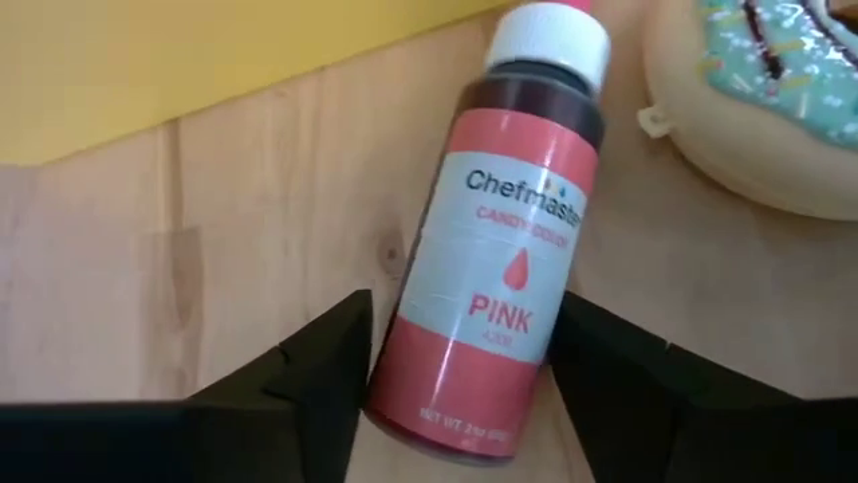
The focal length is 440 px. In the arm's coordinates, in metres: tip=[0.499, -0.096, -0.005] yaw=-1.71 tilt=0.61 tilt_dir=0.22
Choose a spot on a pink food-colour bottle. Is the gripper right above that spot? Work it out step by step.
Pink food-colour bottle: at (489, 262)
Going straight down, the gripper lands at: (468, 310)
Offset right in the image ≈ 0.009 m
Offset up in the image ≈ 0.007 m
Image right, in the arm's axes = (cos(yaw), sin(yaw)) = (cos(-1.71), sin(-1.71)) = (-0.139, -0.990)
Image up, in the arm's axes = (-sin(yaw), cos(yaw)) = (0.990, -0.139)
Move = offset right * image right + offset up * image up = 0.009 * (-0.139, -0.990) + 0.007 * (0.990, -0.139) = (0.006, -0.010) m
Goal = tip + move = (0.499, -0.096) + (0.006, -0.010) = (0.505, -0.106) m
Length of the move = sqrt(0.006^2 + (-0.010)^2) = 0.012 m
Lined up (within 0.02 m)? 0.012 < 0.02, so yes
